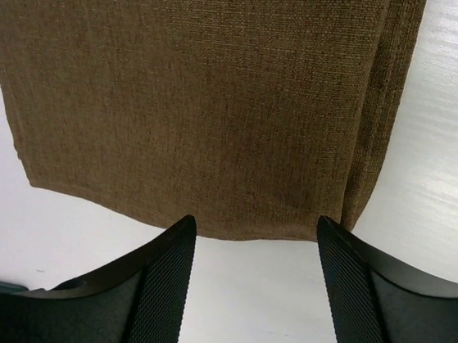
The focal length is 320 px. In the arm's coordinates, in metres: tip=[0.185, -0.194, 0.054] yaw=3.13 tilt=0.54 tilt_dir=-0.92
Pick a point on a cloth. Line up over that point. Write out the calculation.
Cloth: pixel (235, 107)
Where the gripper would land: (279, 195)
Offset right in the picture ≈ -0.025 m
Offset up in the picture ≈ 0.048 m
Picture right, in the arm's axes = (cos(yaw), sin(yaw)) = (cos(3.13), sin(3.13)) = (-1.000, 0.012)
Picture up, in the arm's axes = (-sin(yaw), cos(yaw)) = (-0.012, -1.000)
Move = offset right * picture right + offset up * picture up = -0.025 * (-1.000, 0.012) + 0.048 * (-0.012, -1.000) = (0.024, -0.048) m
Goal = tip + move = (0.185, -0.194) + (0.024, -0.048) = (0.209, -0.242) m
Distance to move = sqrt(0.024^2 + (-0.048)^2) = 0.054 m
Lined up before the move (within 0.02 m)? 0.054 >= 0.02, so no
